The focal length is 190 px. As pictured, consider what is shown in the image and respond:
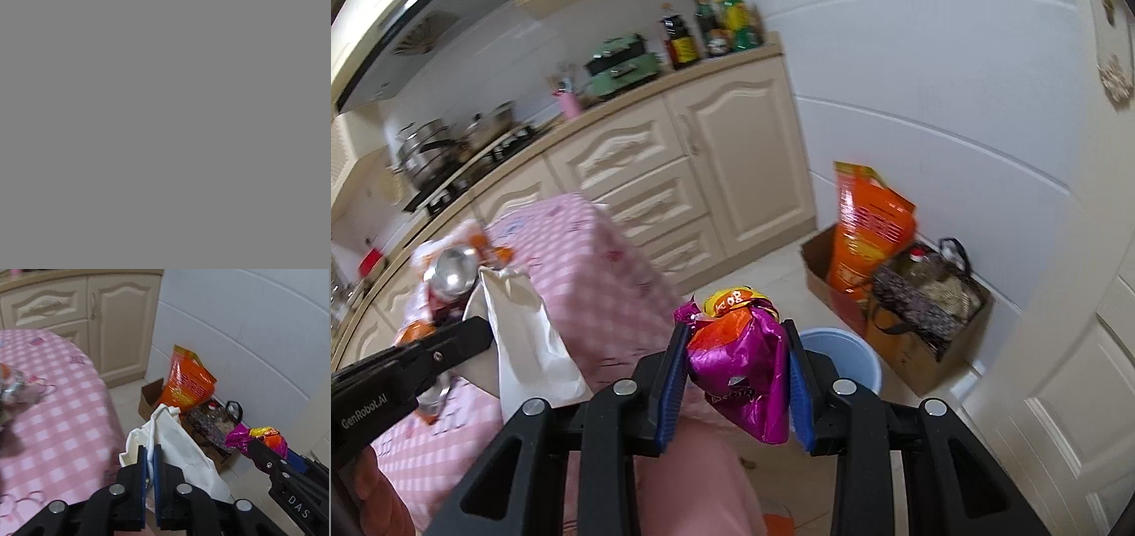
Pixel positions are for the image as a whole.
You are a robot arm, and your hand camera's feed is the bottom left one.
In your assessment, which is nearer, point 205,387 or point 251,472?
point 251,472

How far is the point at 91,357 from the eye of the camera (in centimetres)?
99.3

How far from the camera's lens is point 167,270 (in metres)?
0.850

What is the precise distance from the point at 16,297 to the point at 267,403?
3.690 ft

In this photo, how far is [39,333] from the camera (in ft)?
1.026

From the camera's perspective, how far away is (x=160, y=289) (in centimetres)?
94.8

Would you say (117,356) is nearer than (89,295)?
No

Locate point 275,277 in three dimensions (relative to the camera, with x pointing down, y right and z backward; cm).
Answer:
(-43.4, 40.4, -48.8)

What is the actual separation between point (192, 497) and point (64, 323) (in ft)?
3.045

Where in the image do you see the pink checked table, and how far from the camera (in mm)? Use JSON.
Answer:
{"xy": [71, 413], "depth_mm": 192}

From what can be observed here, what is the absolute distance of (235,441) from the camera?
0.671 ft

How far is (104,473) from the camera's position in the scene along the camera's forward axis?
15.6 cm

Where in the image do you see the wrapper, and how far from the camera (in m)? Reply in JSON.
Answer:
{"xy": [277, 443], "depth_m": 0.172}

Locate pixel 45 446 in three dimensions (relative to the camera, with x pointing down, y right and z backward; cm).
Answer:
(4.3, -11.4, -15.7)

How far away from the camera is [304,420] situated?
0.548m

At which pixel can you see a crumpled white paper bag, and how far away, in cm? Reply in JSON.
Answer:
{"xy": [178, 443], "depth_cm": 12.7}

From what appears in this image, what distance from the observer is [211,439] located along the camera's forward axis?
0.777 meters

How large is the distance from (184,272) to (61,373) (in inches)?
33.10

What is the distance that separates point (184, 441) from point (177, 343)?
95.6 centimetres

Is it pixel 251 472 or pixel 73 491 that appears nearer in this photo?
pixel 73 491
